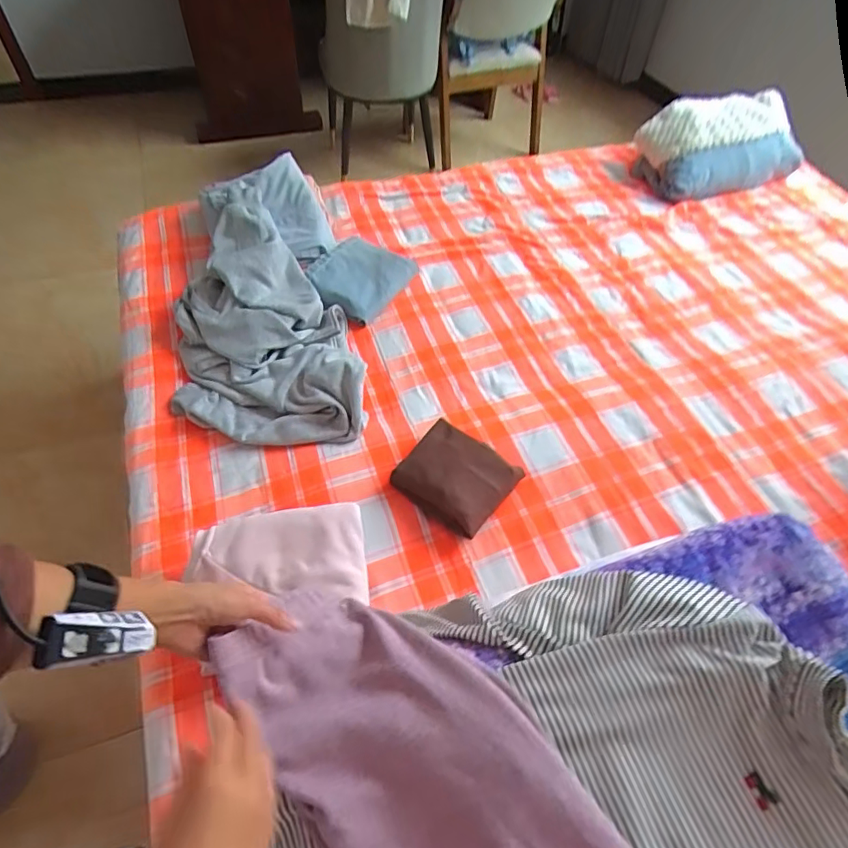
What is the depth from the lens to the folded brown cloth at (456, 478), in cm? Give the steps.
Edge pixels: (416, 443), (495, 510)
True size across the view: about 16.7 cm
Apparent size = sqrt((495 - 416)^2 + (510 - 443)^2) = 104 px
Focal length: about 550 px
Depth = focal length * true size / apparent size = 550 * 16.7 / 104 = 88.3 cm
